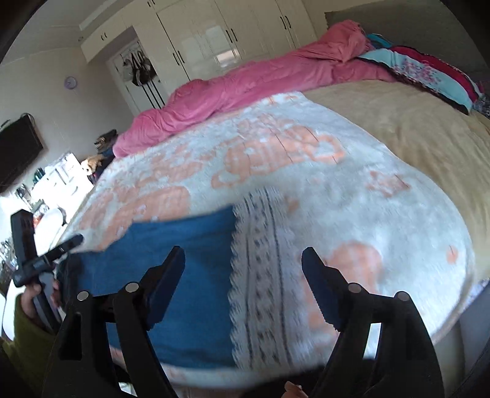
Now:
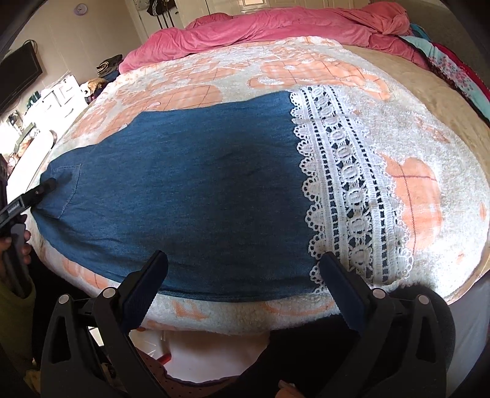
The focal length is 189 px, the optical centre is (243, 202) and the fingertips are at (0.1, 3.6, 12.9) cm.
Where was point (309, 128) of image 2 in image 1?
[243, 245]
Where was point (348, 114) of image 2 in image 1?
[278, 219]
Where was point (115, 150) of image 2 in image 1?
[118, 258]
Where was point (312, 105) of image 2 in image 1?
[251, 213]
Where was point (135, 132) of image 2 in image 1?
[130, 242]
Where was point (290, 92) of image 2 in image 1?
[233, 203]
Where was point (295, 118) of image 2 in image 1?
[236, 233]
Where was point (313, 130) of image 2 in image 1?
[245, 247]
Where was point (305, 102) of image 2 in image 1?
[247, 210]
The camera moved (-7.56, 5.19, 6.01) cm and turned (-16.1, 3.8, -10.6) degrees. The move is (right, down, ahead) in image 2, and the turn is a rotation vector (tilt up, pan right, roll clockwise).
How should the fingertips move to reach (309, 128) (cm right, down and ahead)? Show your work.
In image 1: (243, 245)
Lens distortion: too large to triangulate
Estimated depth ≈ 15.1 cm
Right of the camera ≈ 5.8 cm
Down from the camera ≈ -6.5 cm
From the fingertips = (right, down, depth) − fingertips = (5.8, -6.5, 15.1) − (0.1, 3.6, 12.9) = (5.7, -10.1, 2.2) cm
Would the fingertips close on that exact spot? no
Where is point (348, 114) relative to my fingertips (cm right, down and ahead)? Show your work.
In image 1: (278, 219)
Lens distortion: too large to triangulate
Estimated depth ≈ 14.7 cm
Right of the camera ≈ 10.2 cm
Down from the camera ≈ -8.5 cm
From the fingertips = (right, down, depth) − fingertips = (10.2, -8.5, 14.7) − (0.1, 3.6, 12.9) = (10.1, -12.1, 1.8) cm
Would the fingertips close on that exact spot? no
